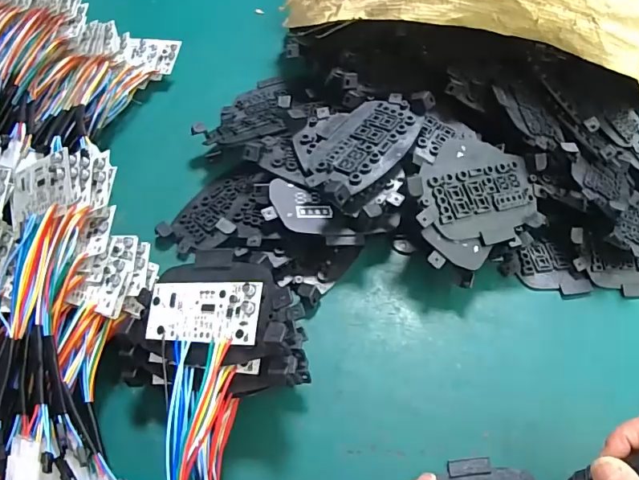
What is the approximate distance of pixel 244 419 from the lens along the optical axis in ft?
1.049

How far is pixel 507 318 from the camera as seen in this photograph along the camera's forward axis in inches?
13.62

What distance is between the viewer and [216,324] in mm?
282

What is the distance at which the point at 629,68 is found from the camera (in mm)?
375

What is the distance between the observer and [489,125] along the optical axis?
0.402m

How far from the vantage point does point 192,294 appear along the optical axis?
0.296 metres

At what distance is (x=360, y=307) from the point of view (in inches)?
14.10

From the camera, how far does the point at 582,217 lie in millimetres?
375

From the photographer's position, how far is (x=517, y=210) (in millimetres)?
352

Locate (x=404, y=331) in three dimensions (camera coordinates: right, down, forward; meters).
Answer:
(0.060, 0.065, 0.345)
